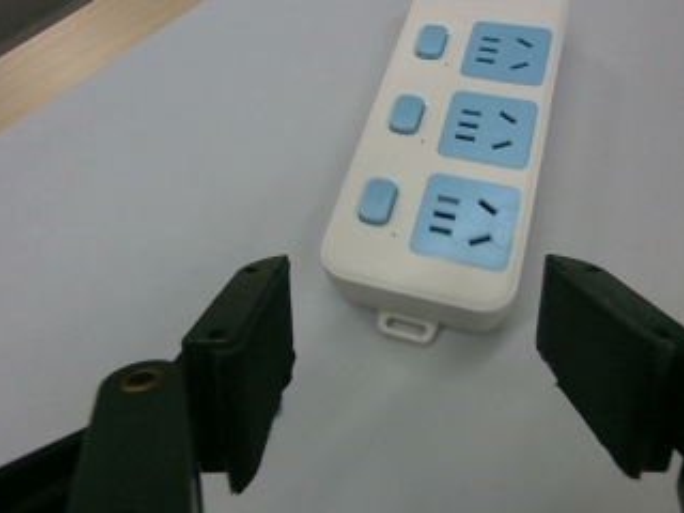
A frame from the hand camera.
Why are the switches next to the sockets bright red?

They aren't red; the switches are light blue.

What is the depth value of the point at (627, 278)?

~17.7 centimeters

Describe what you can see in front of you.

A white power strip with light blue sockets and switches lies on a pale, smooth surface. My two black gripper fingers show at the lower left and right, and a strip of light wood-coloured material runs across the upper left corner.

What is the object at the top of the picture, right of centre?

It's a power strip.

Distance of the point at (120, 253) from the lens?

~22.1 centimeters

Where along the depth axis is the point at (533, 214), counting from the camera?

~19.6 centimeters

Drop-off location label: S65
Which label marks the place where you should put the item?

The drop-off label is S65.

